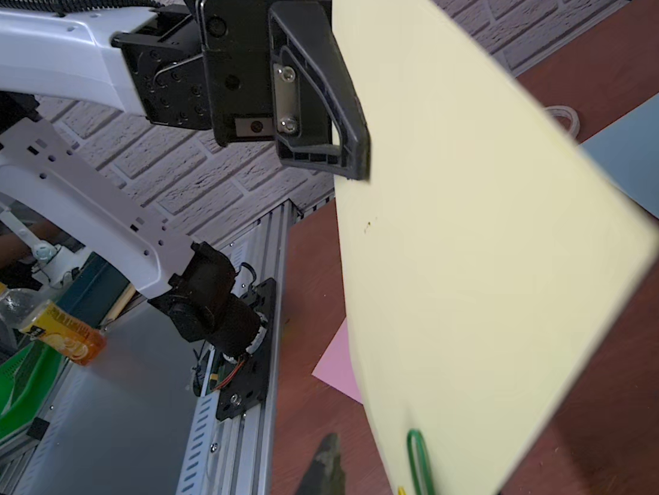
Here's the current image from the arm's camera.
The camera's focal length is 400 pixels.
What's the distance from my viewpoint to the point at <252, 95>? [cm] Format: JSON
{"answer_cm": 19.2}
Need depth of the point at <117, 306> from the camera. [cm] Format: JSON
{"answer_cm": 98.1}
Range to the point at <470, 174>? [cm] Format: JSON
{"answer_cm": 5.7}
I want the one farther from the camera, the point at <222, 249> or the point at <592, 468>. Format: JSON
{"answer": "point at <222, 249>"}
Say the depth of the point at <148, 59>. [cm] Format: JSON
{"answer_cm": 24.9}
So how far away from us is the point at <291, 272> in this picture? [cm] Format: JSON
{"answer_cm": 64.2}
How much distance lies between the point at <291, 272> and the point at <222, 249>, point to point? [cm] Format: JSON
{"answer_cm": 24.9}
